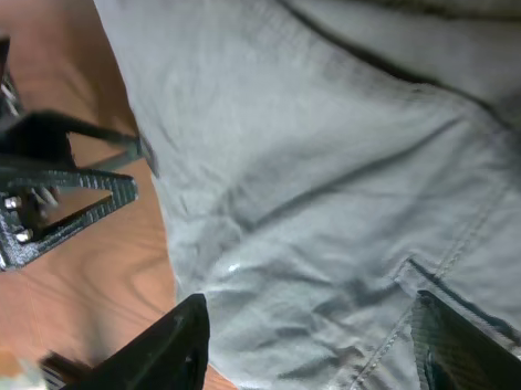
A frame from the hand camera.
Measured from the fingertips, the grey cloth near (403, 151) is 0.094 m away.
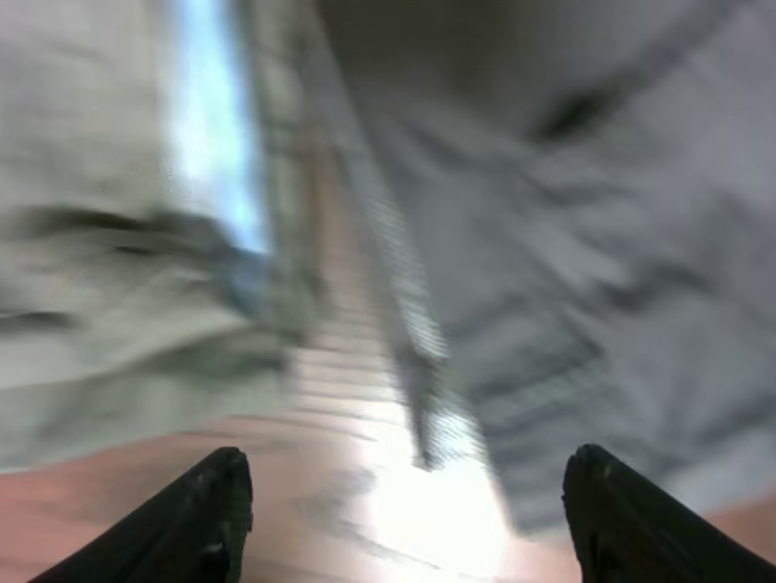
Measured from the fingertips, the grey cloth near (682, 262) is 0.179 m away.
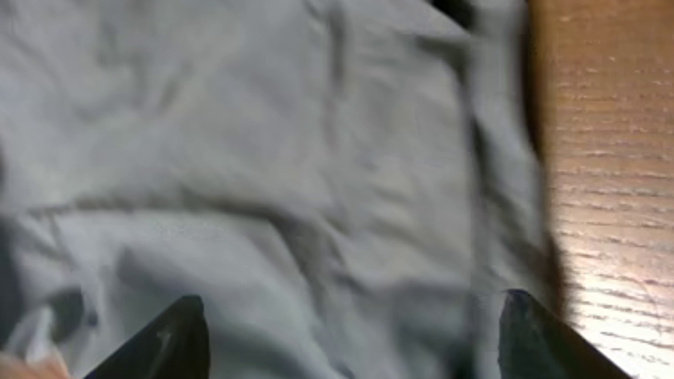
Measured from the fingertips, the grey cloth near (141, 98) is 0.233 m away.
